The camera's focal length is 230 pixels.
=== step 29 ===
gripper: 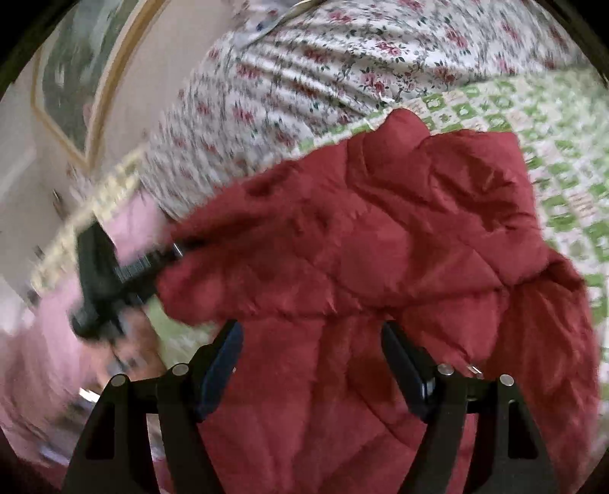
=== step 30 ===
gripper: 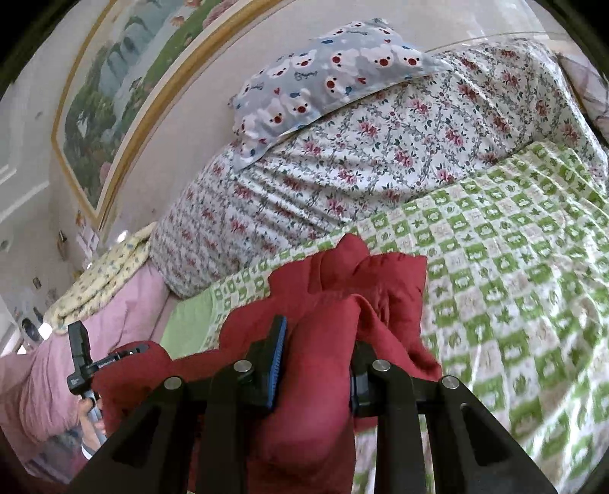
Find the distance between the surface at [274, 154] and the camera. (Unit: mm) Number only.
557
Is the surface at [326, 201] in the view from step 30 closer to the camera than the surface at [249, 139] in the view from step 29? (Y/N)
N
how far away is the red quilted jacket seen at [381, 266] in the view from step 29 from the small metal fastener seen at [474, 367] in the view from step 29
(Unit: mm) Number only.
118
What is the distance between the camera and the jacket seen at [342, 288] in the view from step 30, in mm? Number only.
397
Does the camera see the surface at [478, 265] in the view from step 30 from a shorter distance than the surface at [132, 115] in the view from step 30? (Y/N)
Y
